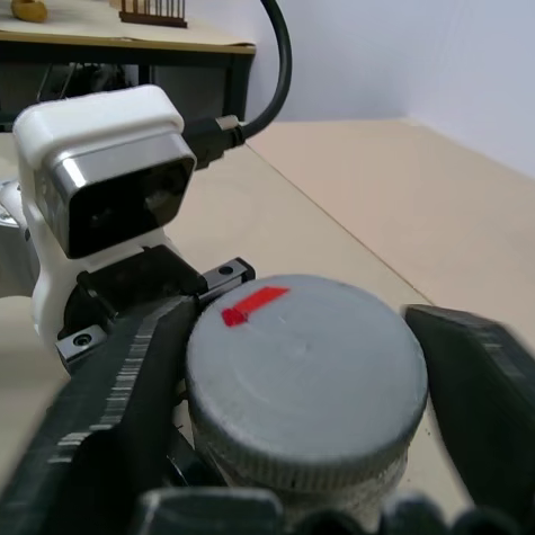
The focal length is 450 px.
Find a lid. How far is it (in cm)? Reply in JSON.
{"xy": [306, 377], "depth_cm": 8.4}
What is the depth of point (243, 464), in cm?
7.5
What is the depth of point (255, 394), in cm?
8.0
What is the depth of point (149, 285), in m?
0.16
